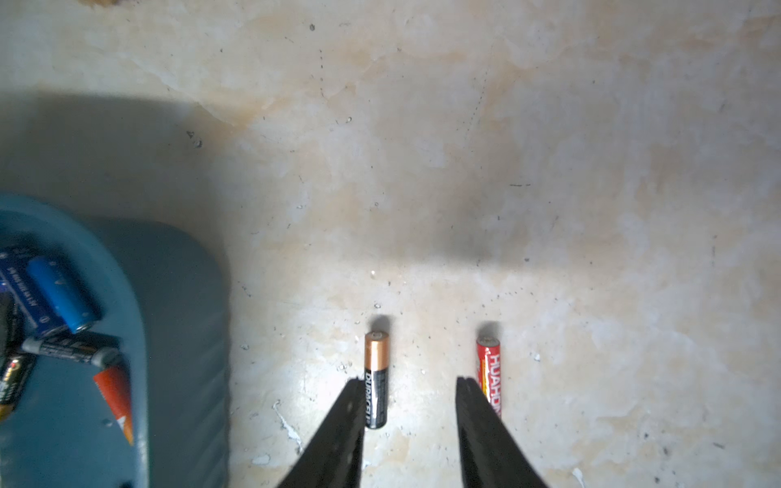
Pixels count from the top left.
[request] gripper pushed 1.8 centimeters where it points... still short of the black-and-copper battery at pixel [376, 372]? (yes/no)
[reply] yes
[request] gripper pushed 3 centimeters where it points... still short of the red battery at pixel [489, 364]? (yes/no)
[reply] yes
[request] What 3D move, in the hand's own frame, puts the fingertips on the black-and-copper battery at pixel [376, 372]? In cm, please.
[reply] 1.6 centimeters left, 4.0 centimeters down, 4.2 centimeters forward
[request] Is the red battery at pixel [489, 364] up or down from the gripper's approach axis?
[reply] down
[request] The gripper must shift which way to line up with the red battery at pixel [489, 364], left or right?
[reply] right
